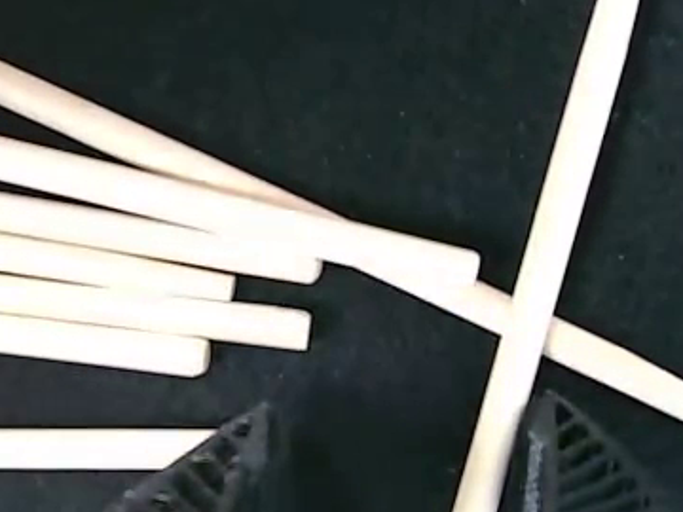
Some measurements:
Length of the straight line joining point column 80, row 275 and point column 446, row 243?
a. 2.0 centimeters b. 5.3 centimeters c. 1.2 centimeters d. 3.3 centimeters
=> b
Could you estimate how far point column 80, row 275 is from the camera?
a. 6.1 centimeters b. 12.4 centimeters
=> b
Given 15 centimeters, is point column 477, row 256 nearer the camera than that?
a. No b. Yes
=> b
Camera distance of point column 532, row 137?
a. 7.8 centimeters b. 12.6 centimeters
=> b
Is the separation between point column 258, row 209 and the camera under 20 centimeters?
a. No b. Yes
=> b
